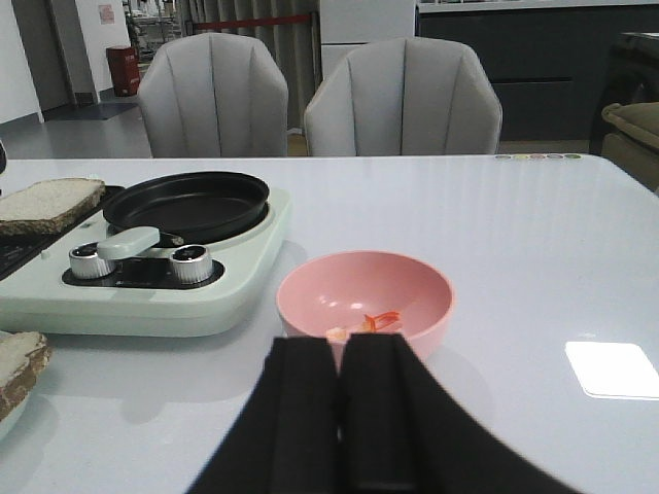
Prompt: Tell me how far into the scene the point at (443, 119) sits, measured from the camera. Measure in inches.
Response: roughly 49.9 inches

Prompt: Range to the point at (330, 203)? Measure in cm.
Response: roughly 70.8 centimeters

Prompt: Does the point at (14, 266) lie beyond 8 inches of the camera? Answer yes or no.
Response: yes

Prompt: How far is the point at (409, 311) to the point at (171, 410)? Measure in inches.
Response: roughly 7.7 inches

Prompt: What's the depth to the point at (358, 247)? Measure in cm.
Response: roughly 57.9 centimeters

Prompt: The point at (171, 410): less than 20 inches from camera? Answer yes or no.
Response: yes

